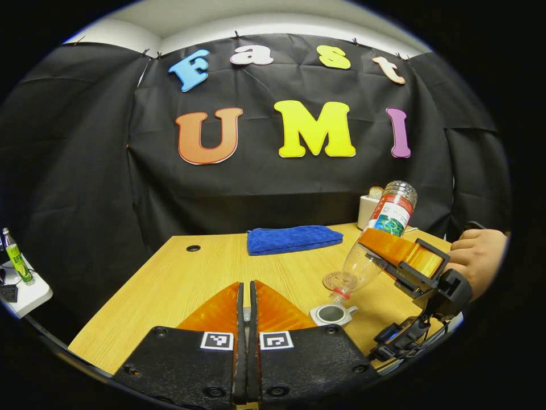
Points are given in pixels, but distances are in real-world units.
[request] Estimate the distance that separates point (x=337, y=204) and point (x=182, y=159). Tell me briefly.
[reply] roughly 28.3 inches
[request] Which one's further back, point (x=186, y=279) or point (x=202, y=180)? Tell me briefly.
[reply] Point (x=202, y=180), by depth.
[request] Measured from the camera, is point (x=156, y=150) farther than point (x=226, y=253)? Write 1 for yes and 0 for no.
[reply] 1
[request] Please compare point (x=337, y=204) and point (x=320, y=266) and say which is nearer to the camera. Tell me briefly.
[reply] Point (x=320, y=266) is closer.
